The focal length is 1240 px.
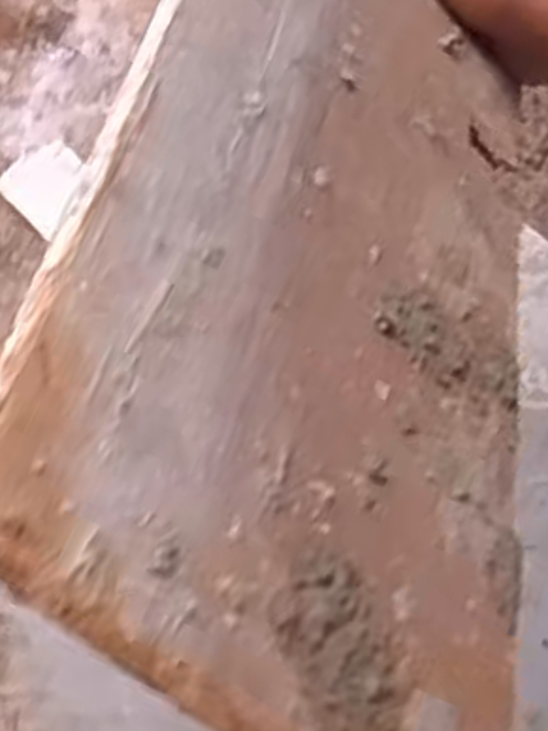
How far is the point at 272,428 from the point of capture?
0.828ft

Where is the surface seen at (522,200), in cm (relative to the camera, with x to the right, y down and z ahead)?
(25.1, -16.6, 124.0)

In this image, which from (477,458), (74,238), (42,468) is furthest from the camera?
(477,458)

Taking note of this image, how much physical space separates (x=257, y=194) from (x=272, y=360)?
4.2 centimetres

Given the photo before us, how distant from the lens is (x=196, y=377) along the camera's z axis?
0.24 m

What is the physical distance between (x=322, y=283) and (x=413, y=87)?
110mm

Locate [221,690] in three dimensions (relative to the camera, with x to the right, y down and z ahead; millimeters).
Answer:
(-9, 54, 215)

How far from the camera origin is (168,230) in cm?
25.0

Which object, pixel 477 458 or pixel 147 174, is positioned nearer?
pixel 147 174

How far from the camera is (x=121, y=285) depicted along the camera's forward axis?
9.17 inches

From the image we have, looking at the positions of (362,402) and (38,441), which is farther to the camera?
(362,402)

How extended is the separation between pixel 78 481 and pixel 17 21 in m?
1.43

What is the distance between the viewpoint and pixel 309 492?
0.25 m

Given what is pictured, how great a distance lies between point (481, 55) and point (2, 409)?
0.27 m

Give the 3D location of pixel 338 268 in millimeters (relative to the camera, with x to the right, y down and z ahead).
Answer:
(15, -23, 299)

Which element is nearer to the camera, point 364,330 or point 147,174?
point 147,174

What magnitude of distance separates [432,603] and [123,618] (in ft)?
0.30

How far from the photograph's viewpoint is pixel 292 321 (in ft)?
0.89

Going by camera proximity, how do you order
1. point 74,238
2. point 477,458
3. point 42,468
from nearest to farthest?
1. point 42,468
2. point 74,238
3. point 477,458

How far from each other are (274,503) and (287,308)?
1.91 inches

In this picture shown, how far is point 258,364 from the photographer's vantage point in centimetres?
25.8

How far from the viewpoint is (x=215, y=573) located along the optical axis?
0.22 m

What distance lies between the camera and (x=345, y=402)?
0.28m
